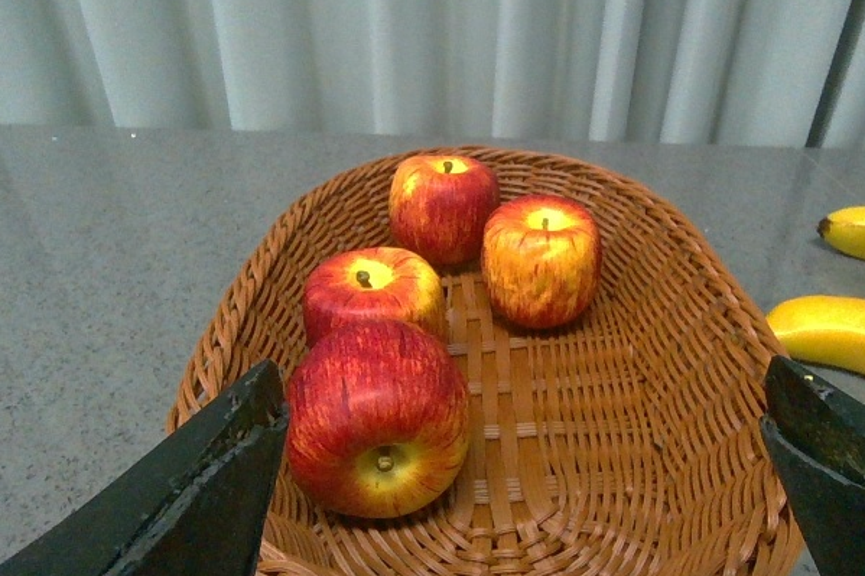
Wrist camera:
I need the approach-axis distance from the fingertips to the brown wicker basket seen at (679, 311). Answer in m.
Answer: 0.158 metres.
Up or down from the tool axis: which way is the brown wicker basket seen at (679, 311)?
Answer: You'd move down.
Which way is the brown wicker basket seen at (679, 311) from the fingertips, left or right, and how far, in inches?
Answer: Should be 4.0 inches right.
